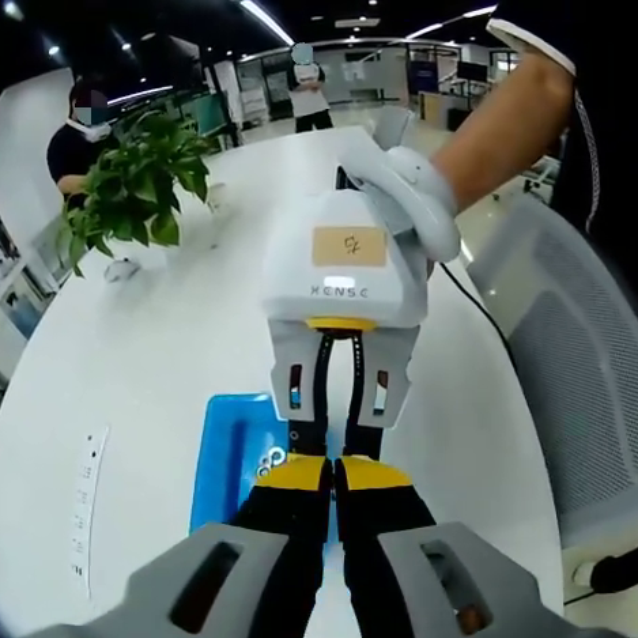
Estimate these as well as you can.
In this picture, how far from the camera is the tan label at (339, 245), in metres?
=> about 0.096 metres
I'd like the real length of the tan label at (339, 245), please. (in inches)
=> about 1.0 inches
